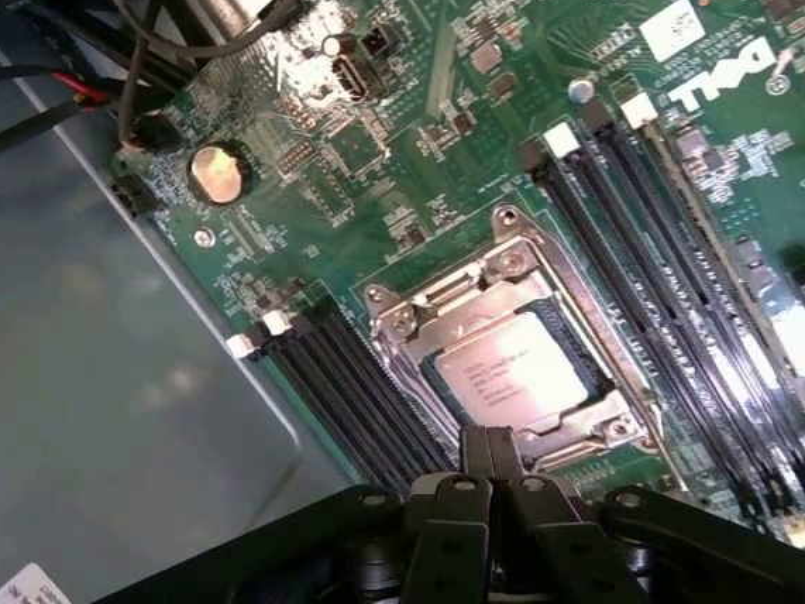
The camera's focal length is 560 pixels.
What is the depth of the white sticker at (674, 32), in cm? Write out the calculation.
True size ≈ 1.2 cm
Edge pixels: (661, 11), (684, 48)
Size in pixels = √((684 - 661)² + (48 - 11)²) = 44 px
Depth = focal length · true size / size in pixels = 560 · 1.2 / 44 = 15.3 cm
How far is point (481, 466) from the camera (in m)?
0.120
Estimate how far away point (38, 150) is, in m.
0.190
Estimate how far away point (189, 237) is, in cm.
21.2
